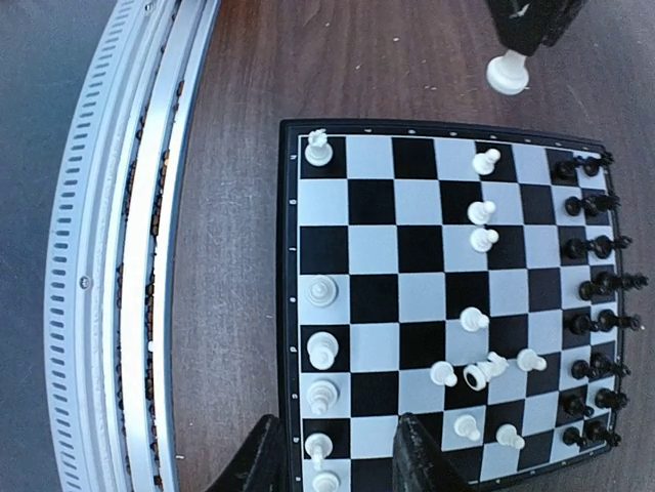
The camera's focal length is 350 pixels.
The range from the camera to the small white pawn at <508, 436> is twenty centimetres.
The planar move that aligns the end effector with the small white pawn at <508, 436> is twelve centimetres to the right and twelve centimetres down.
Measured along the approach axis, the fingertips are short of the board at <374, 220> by fifteen centimetres.
